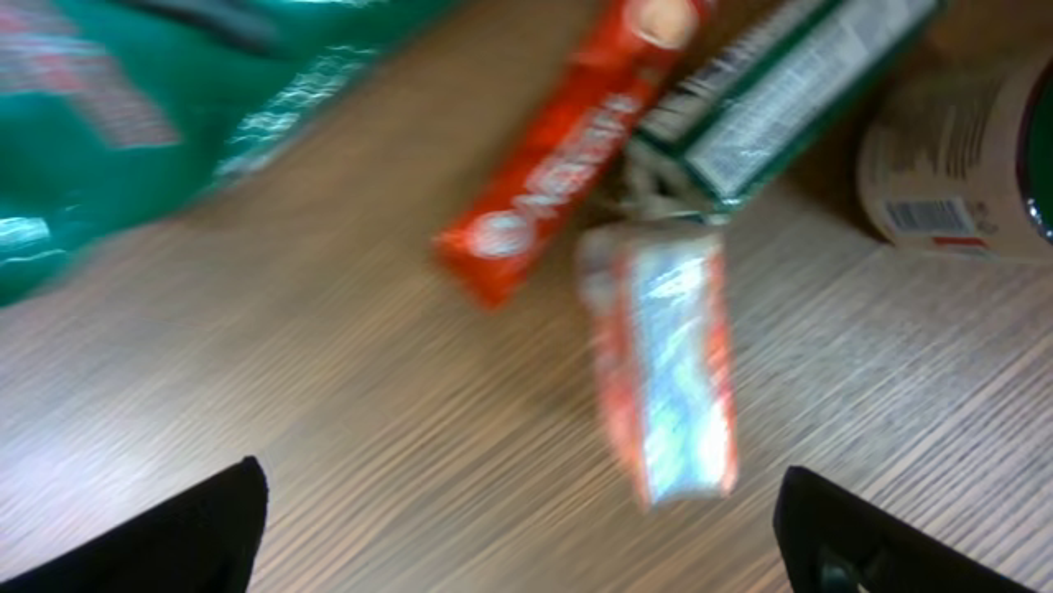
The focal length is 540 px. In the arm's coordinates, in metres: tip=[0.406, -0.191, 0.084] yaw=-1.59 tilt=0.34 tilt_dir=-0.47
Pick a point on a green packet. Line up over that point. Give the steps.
Green packet: at (729, 129)
Where the gripper would land: (481, 362)
Error right in the picture ≈ 0.068 m
Error up in the picture ≈ 0.074 m
Picture right, in the arm's axes = (cos(yaw), sin(yaw)) = (cos(-1.59), sin(-1.59)) = (-0.019, -1.000)
Picture up, in the arm's axes = (-sin(yaw), cos(yaw)) = (1.000, -0.019)
Move = error right · picture right + error up · picture up = 0.068 · (-0.019, -1.000) + 0.074 · (1.000, -0.019) = (0.073, -0.069) m
Target = tip + move = (0.406, -0.191) + (0.073, -0.069) = (0.479, -0.260) m
Distance to move = √(0.073² + (-0.069)²) = 0.100 m
Lined up to begin with (within 0.02 m)? 0.100 ≥ 0.02, so no
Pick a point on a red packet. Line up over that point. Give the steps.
Red packet: at (491, 246)
Where the gripper would land: (481, 362)
Error right in the picture ≈ 0.001 m
Error up in the picture ≈ 0.040 m
Picture right, in the arm's axes = (cos(yaw), sin(yaw)) = (cos(-1.59), sin(-1.59)) = (-0.019, -1.000)
Picture up, in the arm's axes = (-sin(yaw), cos(yaw)) = (1.000, -0.019)
Move = error right · picture right + error up · picture up = 0.001 · (-0.019, -1.000) + 0.040 · (1.000, -0.019) = (0.040, -0.002) m
Target = tip + move = (0.406, -0.191) + (0.040, -0.002) = (0.446, -0.193) m
Distance to move = √(0.040² + (-0.002)²) = 0.040 m
Lined up to begin with (within 0.02 m)? 0.040 ≥ 0.02, so no
